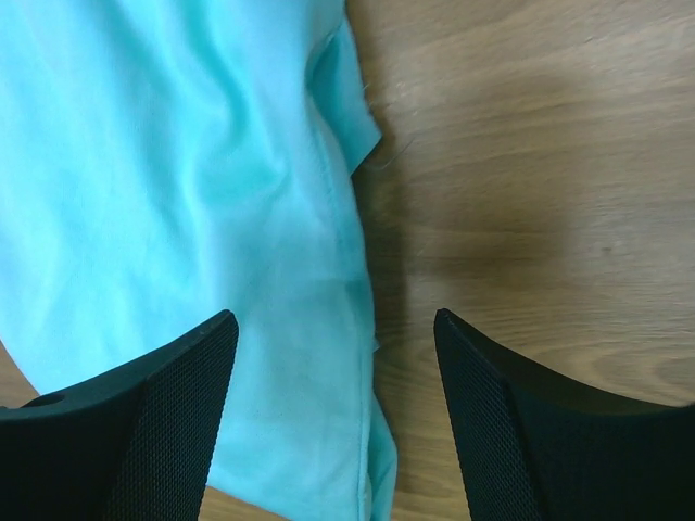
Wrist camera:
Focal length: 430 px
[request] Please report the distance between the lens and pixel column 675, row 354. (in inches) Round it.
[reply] Somewhere near 6 in.
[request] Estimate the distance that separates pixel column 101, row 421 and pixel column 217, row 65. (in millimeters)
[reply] That's roughly 136 mm.
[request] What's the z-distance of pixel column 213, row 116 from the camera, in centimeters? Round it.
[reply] Depth: 17 cm.
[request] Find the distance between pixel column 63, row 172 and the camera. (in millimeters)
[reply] The camera is 196 mm from pixel column 63, row 172.
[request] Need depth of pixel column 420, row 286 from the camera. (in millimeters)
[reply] I'd estimate 179 mm.
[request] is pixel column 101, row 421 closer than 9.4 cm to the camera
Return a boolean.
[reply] True
